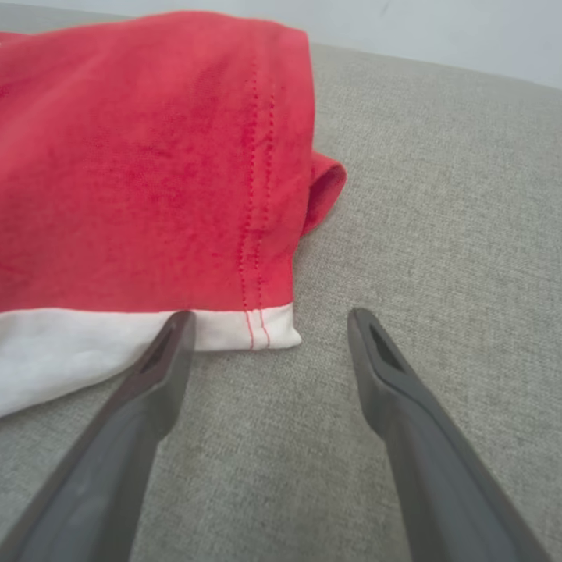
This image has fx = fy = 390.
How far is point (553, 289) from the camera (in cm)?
14.6
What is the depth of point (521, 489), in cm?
10.5
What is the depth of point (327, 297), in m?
0.140
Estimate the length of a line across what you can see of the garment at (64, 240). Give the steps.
Physical size ≈ 10.8 cm
Edge pixels: (64, 30), (64, 393)
Apparent size = 393 - 30 = 363 px
